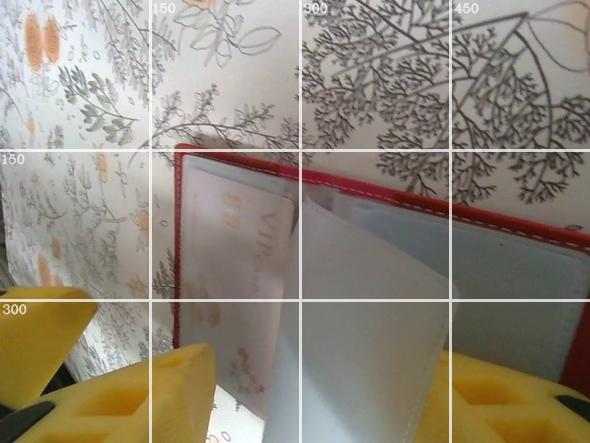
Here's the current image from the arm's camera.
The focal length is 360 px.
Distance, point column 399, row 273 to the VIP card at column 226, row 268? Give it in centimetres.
8.5

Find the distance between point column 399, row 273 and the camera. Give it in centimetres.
7.5

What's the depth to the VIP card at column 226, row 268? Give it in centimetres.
14.4

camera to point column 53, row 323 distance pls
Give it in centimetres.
15.9

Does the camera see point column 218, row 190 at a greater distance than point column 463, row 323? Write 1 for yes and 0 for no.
1

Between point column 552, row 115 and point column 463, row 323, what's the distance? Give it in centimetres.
5.1

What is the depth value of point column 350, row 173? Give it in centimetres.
10.8

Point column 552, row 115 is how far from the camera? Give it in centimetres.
7.5

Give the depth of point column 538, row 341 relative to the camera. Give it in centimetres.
8.0

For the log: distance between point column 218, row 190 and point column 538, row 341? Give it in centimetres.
11.3

